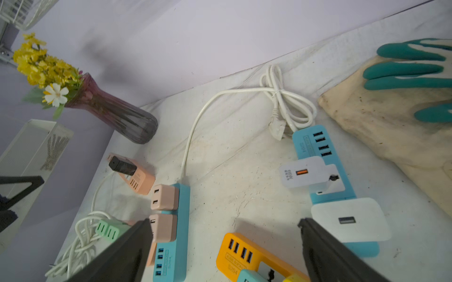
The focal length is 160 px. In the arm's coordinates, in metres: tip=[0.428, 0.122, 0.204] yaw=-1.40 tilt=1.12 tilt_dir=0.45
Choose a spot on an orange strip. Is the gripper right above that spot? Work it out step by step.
Orange strip: at (235, 258)
Going straight down, the gripper lands at: (287, 241)
Gap right in the picture ≈ -0.071 m
Gap up in the picture ≈ -0.020 m
Picture right, in the arm's axes = (cos(yaw), sin(yaw)) = (cos(-1.40), sin(-1.40)) = (0.170, -0.985)
Picture up, in the arm's axes = (-sin(yaw), cos(yaw)) = (0.985, 0.170)
Move = gap right × picture right + gap up × picture up = -0.071 × (0.170, -0.985) + (-0.020) × (0.985, 0.170) = (-0.032, 0.067) m
Target = tip + move = (0.428, 0.122) + (-0.032, 0.067) = (0.396, 0.189) m
Length of the move = √((-0.032)² + 0.067²) = 0.074 m
Lined up (within 0.02 m)? 0.074 ≥ 0.02, so no
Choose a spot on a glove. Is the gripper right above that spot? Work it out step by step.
Glove: at (405, 83)
Going straight down, the gripper lands at: (287, 241)
Gap right in the picture ≈ 0.199 m
Gap up in the picture ≈ 0.169 m
Picture right, in the arm's axes = (cos(yaw), sin(yaw)) = (cos(-1.40), sin(-1.40)) = (0.170, -0.985)
Picture up, in the arm's axes = (-sin(yaw), cos(yaw)) = (0.985, 0.170)
Move = gap right × picture right + gap up × picture up = 0.199 × (0.170, -0.985) + 0.169 × (0.985, 0.170) = (0.200, -0.167) m
Target = tip + move = (0.428, 0.122) + (0.200, -0.167) = (0.628, -0.045) m
Length of the move = √(0.200² + (-0.167)²) = 0.261 m
Lined up (within 0.02 m)? 0.261 ≥ 0.02, so no
